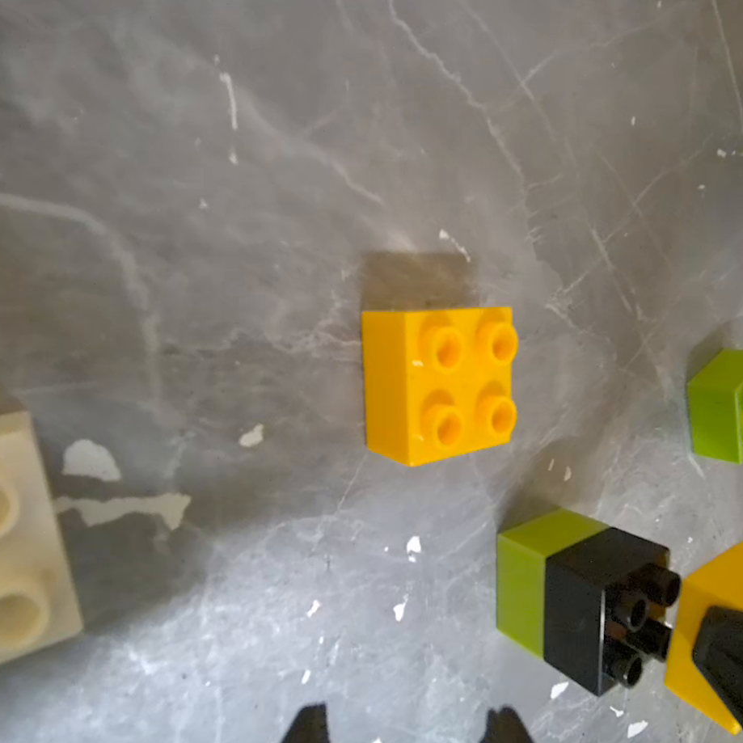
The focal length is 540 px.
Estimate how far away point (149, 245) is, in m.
0.099
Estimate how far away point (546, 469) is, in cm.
17.5
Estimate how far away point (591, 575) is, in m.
0.139
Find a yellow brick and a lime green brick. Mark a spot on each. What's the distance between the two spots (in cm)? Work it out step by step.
Yellow brick: pixel (434, 356), depth ~ 11.3 cm
Lime green brick: pixel (731, 394), depth ~ 20.3 cm
Difference in the image plane ~ 11.7 cm
Depth difference = 20.3 - 11.3 = 9.0 cm
Straight-line distance = sqrt(difference in the image plane**2 + depth difference**2) = sqrt(11.7**2 + 9.0**2) = 14.8 cm
